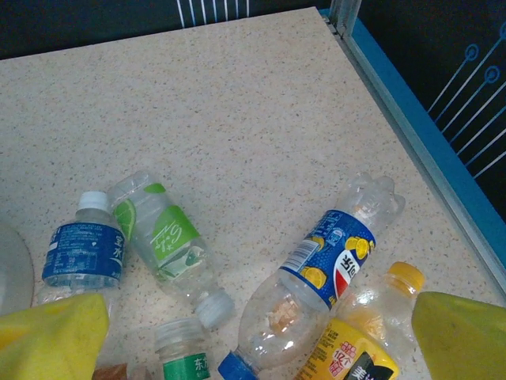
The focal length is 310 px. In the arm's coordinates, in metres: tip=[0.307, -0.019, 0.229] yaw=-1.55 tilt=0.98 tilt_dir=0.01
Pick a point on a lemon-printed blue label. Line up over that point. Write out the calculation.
Lemon-printed blue label: at (333, 252)
Spot straight below the gripper: (256, 347)
Gap right in the image ≈ 0.067 m
Gap up in the image ≈ 0.072 m
Image right, in the arm's axes = (cos(yaw), sin(yaw)) = (cos(-1.55), sin(-1.55)) = (0.021, -1.000)
Image up, in the arm's axes = (-sin(yaw), cos(yaw)) = (1.000, 0.021)
Move = gap right × image right + gap up × image up = 0.067 × (0.021, -1.000) + 0.072 × (1.000, 0.021) = (0.073, -0.065) m
Goal = tip + move = (0.307, -0.019) + (0.073, -0.065) = (0.380, -0.084) m
Distance to move = √(0.073² + (-0.065)²) = 0.098 m
Already lined up (within 0.02 m)? 0.098 ≥ 0.02, so no
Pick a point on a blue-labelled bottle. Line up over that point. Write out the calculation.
Blue-labelled bottle: at (287, 313)
Spot straight below the gripper: (256, 347)
Gap right in the image ≈ 0.026 m
Gap up in the image ≈ 0.024 m
Image right, in the arm's axes = (cos(yaw), sin(yaw)) = (cos(-1.55), sin(-1.55)) = (0.021, -1.000)
Image up, in the arm's axes = (-sin(yaw), cos(yaw)) = (1.000, 0.021)
Move = gap right × image right + gap up × image up = 0.026 × (0.021, -1.000) + 0.024 × (1.000, 0.021) = (0.025, -0.025) m
Goal = tip + move = (0.307, -0.019) + (0.025, -0.025) = (0.332, -0.044) m
Distance to move = √(0.025² + (-0.025)²) = 0.035 m
Already lined up (within 0.02 m)? 0.035 ≥ 0.02, so no
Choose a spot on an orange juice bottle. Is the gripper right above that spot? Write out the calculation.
Orange juice bottle: at (364, 344)
Spot straight below the gripper: (256, 347)
Gap right in the image ≈ 0.081 m
Gap up in the image ≈ 0.000 m
Image right, in the arm's axes = (cos(yaw), sin(yaw)) = (cos(-1.55), sin(-1.55)) = (0.021, -1.000)
Image up, in the arm's axes = (-sin(yaw), cos(yaw)) = (1.000, 0.021)
Move = gap right × image right + gap up × image up = 0.081 × (0.021, -1.000) + 0.000 × (1.000, 0.021) = (0.002, -0.081) m
Goal = tip + move = (0.307, -0.019) + (0.002, -0.081) = (0.309, -0.100) m
Distance to move = √(0.002² + (-0.081)²) = 0.081 m
Lined up (within 0.02 m)? 0.081 ≥ 0.02, so no
